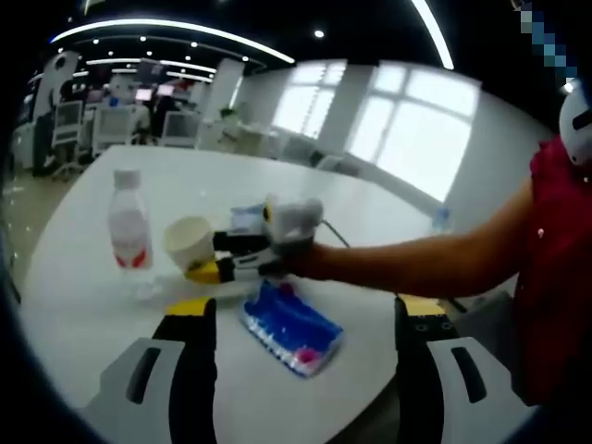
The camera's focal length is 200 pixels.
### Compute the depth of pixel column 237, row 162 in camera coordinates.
0.93m

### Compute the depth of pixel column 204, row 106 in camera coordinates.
4.48m

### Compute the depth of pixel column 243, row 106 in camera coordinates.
5.25m

